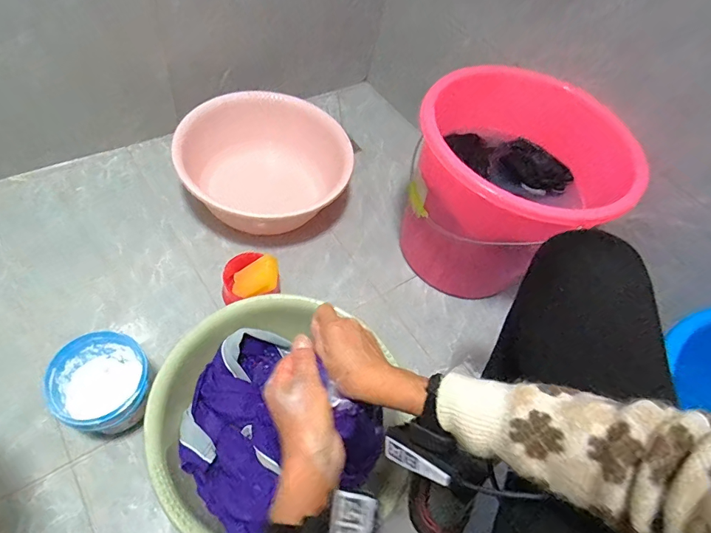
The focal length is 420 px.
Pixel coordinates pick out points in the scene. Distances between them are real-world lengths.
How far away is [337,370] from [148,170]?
2.479ft

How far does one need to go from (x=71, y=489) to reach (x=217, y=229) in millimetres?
506

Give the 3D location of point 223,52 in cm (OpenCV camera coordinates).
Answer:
(-29.5, -47.5, 92.1)

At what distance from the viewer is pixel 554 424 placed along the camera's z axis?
323 mm

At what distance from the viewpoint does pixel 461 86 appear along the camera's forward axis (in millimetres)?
891

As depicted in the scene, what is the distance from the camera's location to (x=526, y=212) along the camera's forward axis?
62.2 centimetres

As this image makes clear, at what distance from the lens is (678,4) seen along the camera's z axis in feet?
2.347

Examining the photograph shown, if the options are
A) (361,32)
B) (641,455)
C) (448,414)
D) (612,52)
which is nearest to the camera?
(641,455)

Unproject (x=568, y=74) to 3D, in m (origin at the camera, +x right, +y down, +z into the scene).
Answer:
(0.426, -0.387, 0.896)

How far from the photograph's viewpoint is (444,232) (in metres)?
0.746

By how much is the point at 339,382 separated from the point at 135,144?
2.728ft

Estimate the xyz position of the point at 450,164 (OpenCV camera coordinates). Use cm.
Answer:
(13.8, -15.0, 64.4)

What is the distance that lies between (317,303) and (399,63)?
0.753 meters

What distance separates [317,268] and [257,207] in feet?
0.677

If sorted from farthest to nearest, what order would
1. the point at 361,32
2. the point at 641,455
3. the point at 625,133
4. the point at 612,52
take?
the point at 361,32 → the point at 612,52 → the point at 625,133 → the point at 641,455

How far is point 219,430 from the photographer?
0.625 m

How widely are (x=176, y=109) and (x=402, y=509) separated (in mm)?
903

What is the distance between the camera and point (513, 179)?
31.87 inches

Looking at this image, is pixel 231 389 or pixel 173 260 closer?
pixel 231 389

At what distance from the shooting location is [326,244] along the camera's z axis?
2.981ft

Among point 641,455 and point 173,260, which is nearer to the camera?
point 641,455

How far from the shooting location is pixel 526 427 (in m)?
0.329

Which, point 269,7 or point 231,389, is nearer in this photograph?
point 231,389
